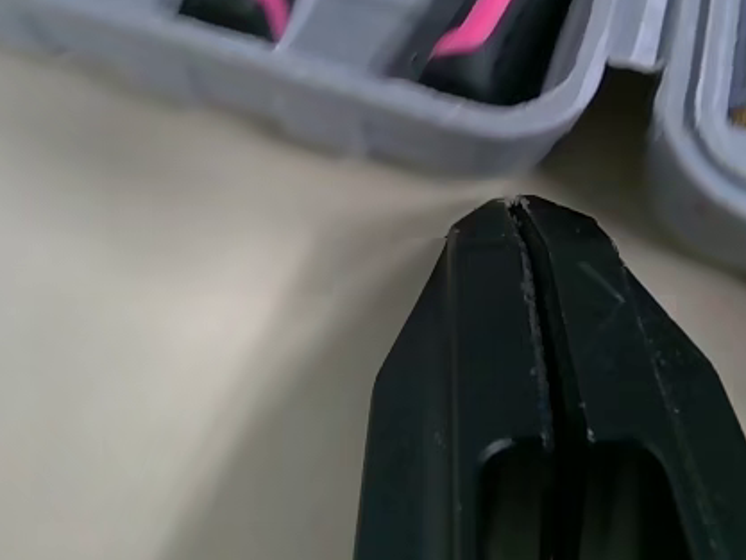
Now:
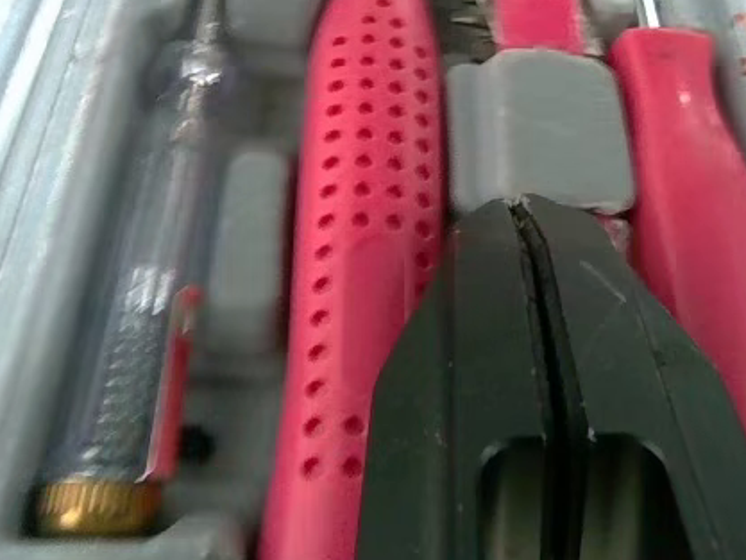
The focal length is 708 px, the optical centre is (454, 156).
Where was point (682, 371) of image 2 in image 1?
on the gripper
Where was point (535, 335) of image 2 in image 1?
on the gripper
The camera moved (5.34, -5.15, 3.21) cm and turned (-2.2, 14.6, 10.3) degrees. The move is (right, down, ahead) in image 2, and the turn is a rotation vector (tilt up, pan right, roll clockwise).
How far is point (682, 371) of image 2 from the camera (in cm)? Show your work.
Match in image 1: it moves with the camera, so can't triangulate
Depth ~ 6.4 cm
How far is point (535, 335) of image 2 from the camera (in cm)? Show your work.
Match in image 1: it moves with the camera, so can't triangulate
Depth ~ 6.7 cm
